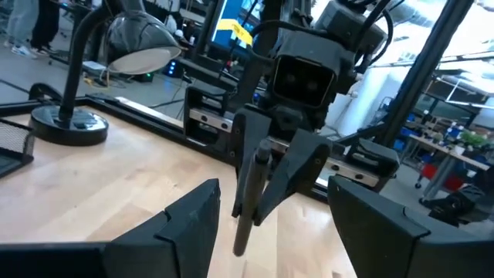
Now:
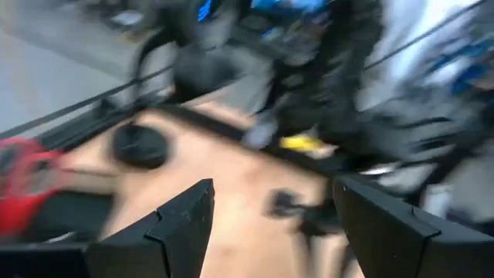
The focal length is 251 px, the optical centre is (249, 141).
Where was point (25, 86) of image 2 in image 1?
out of view
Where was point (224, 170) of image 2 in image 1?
[159, 157]
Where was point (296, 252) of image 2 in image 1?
hidden
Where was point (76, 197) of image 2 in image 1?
out of view
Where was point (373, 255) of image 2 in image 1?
on the gripper
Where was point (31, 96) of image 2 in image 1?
out of view
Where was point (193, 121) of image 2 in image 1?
[135, 121]
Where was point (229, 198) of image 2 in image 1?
[159, 176]
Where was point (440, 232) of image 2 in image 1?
on the gripper
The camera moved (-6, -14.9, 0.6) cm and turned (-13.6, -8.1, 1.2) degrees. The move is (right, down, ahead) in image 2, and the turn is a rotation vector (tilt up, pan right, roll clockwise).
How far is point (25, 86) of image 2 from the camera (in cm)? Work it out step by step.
In image 1: out of view, so can't triangulate
Estimated depth ≈ 190.0 cm
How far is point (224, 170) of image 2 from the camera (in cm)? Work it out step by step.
In image 1: (159, 157)
Lens distortion: small
Corrected for the turn = (159, 157) rotated by (13.6, 8.1, -1.2) degrees = (196, 99)
Parallax in y = 99 - 170 = -71 px
Pixels from centre = 99 - 141 = -42 px
Depth = (focal length · move down - pixels from centre · move ahead) / parallax = (251 · (-14.9) - (-42) · 0.6) / (-71) = (-3739.9 - (-25.2)) / (-71) = -3714.7 / (-71) = 52.3 cm
